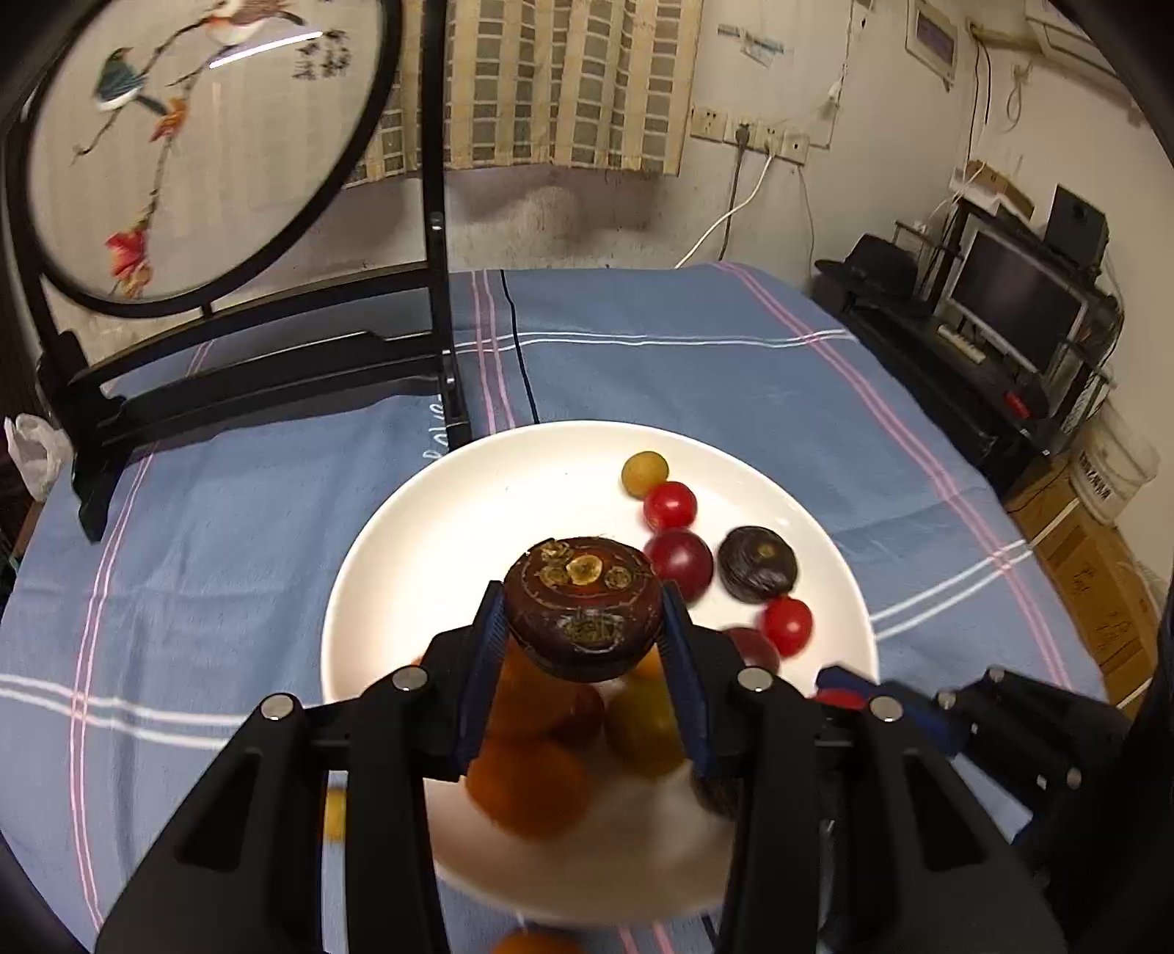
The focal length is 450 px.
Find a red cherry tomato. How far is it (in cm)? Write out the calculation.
Location: (670, 505)
Edges: (643, 509), (696, 501)
Apparent size = sqrt((696 - 643)^2 + (509 - 501)^2) = 54 px
True size: about 2.9 cm
Depth = focal length * true size / apparent size = 450 * 2.9 / 54 = 24.2 cm
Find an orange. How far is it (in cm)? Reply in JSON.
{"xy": [532, 787], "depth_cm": 12.1}
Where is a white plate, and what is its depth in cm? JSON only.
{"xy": [646, 856], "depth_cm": 13.3}
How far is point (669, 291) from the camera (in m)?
0.49
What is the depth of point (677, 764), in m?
0.14
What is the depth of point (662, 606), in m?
0.11
